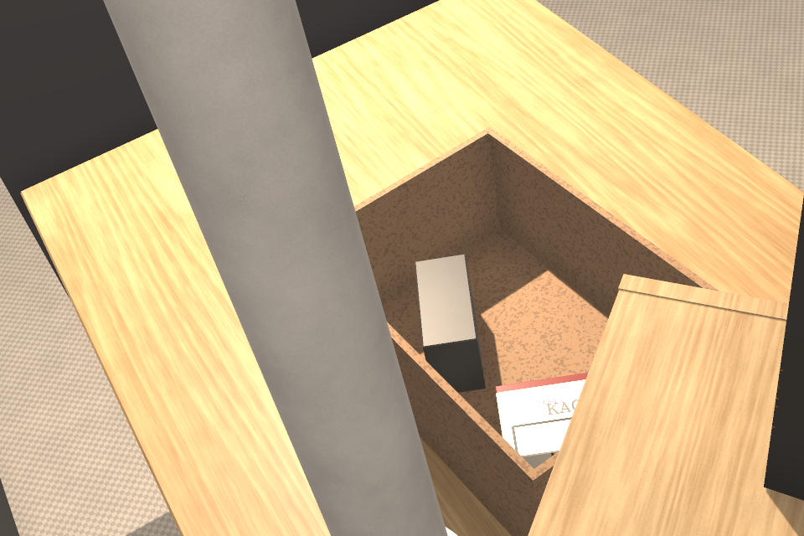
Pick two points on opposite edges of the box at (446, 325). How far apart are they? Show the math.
Physical size ≈ 4.4 cm
Edge pixels: (421, 329), (475, 321)
Size in pixels = √((475 - 421)² + (329 - 321)²) = 55 px
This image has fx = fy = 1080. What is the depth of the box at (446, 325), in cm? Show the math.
Distance from the camera = focal length × physical size / size in pixels = 1080 × 4.4 / 55 = 86.4 cm
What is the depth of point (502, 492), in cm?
75.3
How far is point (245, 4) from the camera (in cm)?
33.1
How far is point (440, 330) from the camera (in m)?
0.852
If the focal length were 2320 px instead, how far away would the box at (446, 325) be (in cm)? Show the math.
Distance from the camera = focal length × physical size / size in pixels = 2320 × 4.4 / 55 = 185.6 cm
